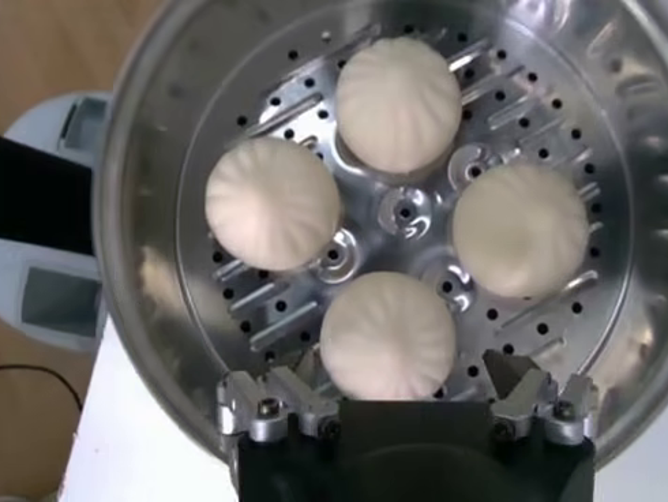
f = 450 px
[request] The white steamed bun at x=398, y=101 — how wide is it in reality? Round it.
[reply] 0.07 meters wide.
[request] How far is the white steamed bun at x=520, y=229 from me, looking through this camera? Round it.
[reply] Estimated at 0.23 meters.
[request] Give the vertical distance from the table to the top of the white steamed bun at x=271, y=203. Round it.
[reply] It reaches 0.20 meters.
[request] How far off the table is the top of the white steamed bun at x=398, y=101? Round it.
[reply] It reaches 0.20 meters.
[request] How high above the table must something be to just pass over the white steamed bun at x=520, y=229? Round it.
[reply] It reaches 0.20 meters.
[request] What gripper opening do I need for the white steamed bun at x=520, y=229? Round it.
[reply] Maybe 0.07 meters.
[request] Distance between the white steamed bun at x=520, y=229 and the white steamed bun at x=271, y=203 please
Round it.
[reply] I'd say 0.13 meters.
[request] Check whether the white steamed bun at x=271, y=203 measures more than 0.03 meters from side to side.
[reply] yes
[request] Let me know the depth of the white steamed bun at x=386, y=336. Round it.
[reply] It's 0.22 meters away.
